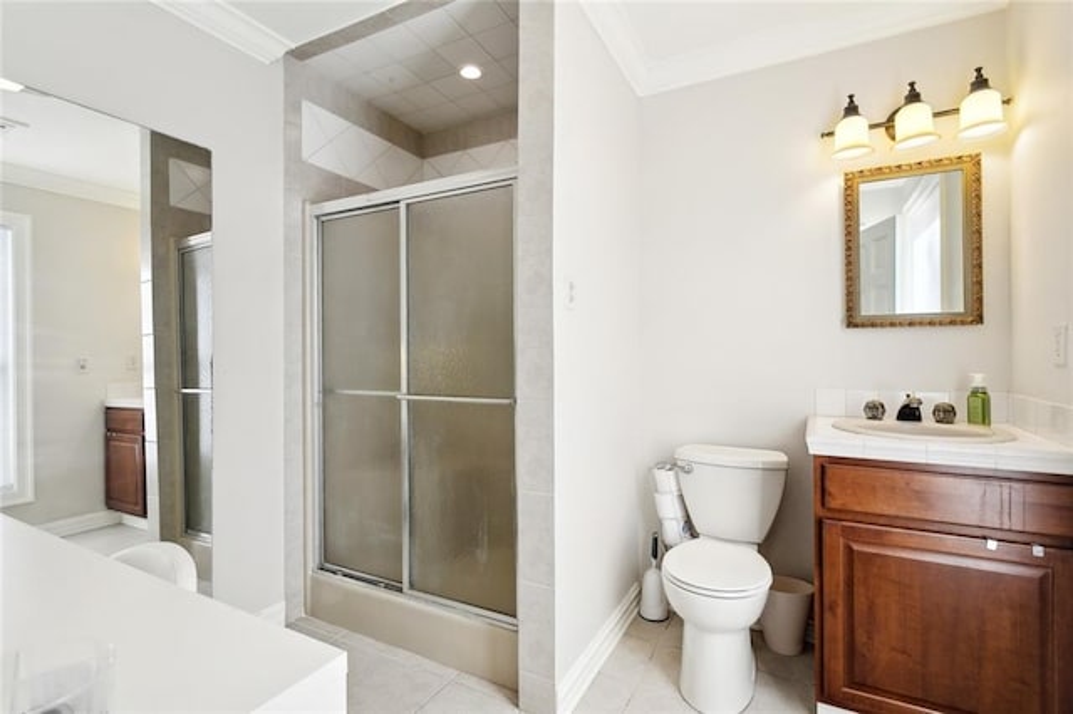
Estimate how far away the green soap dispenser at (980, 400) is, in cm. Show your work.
Opposite edges: (979, 373), (979, 425)
Actual size ≈ 19.2 cm
Size in the image = 425 - 373 = 52 px
Focal length ≈ 530 px
Distance from the camera = focal length * actual size / size in the image = 530 * 19.2 / 52 = 195.7 cm
